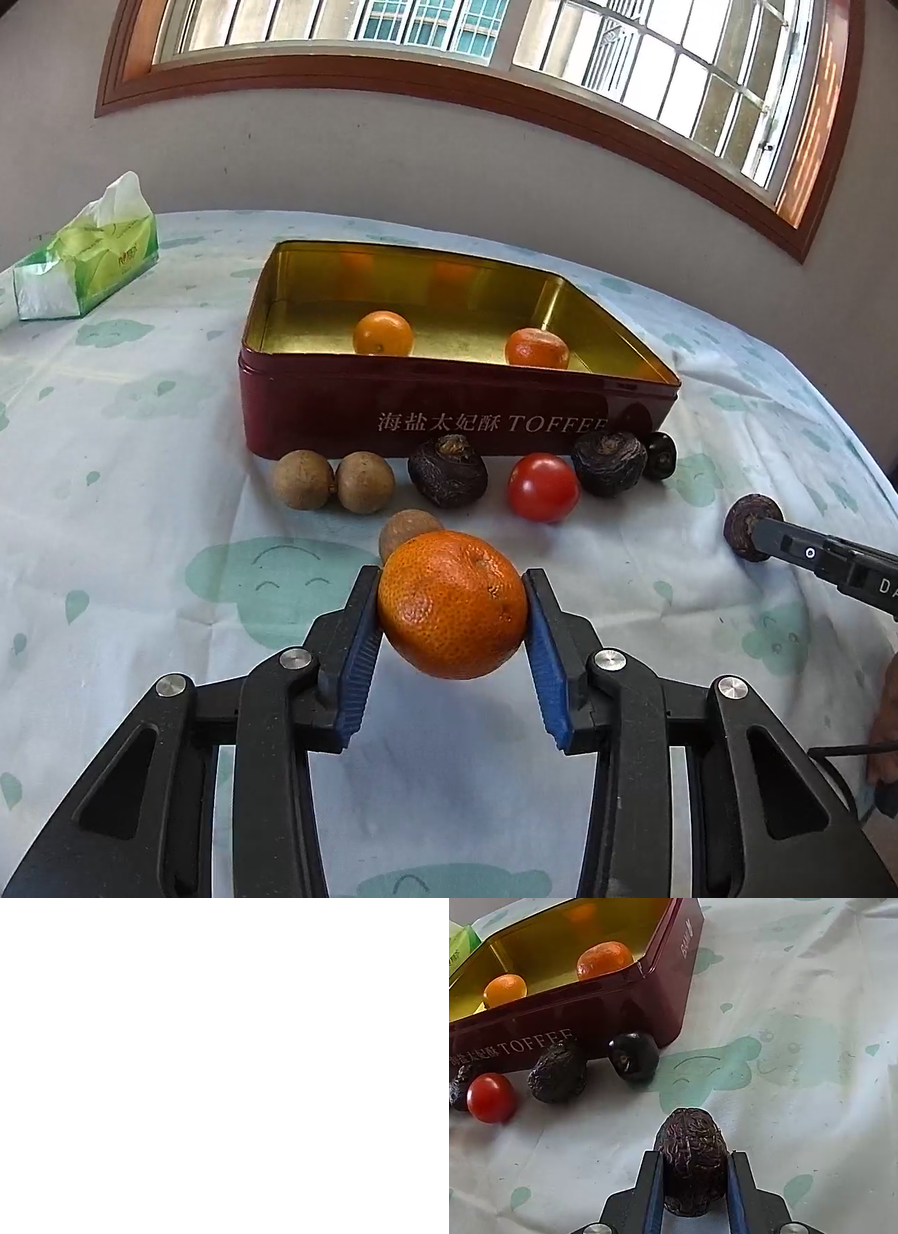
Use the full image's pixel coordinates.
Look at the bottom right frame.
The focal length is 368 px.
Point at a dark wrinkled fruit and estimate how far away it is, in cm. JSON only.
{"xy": [692, 1163], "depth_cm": 11.4}
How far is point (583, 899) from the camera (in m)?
0.316
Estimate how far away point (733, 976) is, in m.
0.232
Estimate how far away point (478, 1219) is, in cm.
15.3
